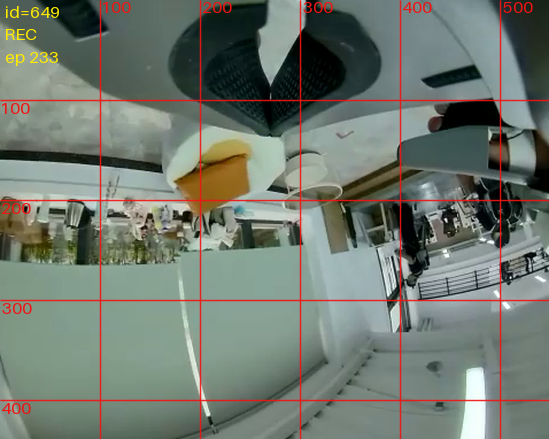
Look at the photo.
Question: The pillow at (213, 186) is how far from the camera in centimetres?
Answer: The z-distance from the camera to the pillow at (213, 186) is 122 cm.

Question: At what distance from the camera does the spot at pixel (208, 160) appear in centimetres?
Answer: Along the camera's viewing axis, the spot at pixel (208, 160) is 115 cm out.

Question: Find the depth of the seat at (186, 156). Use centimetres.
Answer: The camera's distance to the seat at (186, 156) comes out to 95 cm.

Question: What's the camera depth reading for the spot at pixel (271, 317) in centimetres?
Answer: In this image, the depth of the spot at pixel (271, 317) is roughly 185 cm.

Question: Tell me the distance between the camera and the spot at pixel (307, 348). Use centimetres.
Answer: The spot at pixel (307, 348) is at a depth of 202 cm.

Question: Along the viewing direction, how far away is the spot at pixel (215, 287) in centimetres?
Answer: The distance between the lens and the spot at pixel (215, 287) is 156 cm.

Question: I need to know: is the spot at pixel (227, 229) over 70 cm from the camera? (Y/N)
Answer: Y

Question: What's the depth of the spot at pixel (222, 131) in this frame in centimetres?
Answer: The spot at pixel (222, 131) has a depth from the camera of 89 cm.

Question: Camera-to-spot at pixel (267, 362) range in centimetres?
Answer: The spot at pixel (267, 362) lies at roughly 161 cm from the camera.

